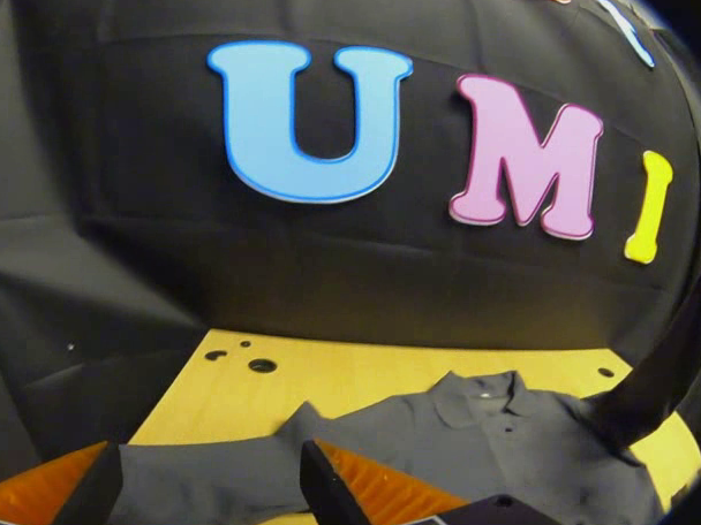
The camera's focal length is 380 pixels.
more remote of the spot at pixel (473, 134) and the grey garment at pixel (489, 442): the spot at pixel (473, 134)
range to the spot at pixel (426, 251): 68.8 cm
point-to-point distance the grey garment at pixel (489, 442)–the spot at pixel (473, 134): 55.5 cm
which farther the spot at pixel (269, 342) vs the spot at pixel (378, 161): the spot at pixel (269, 342)
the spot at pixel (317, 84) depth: 54.4 cm
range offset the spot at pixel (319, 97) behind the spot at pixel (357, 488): 44.5 cm
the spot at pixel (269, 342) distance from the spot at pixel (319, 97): 53.4 cm
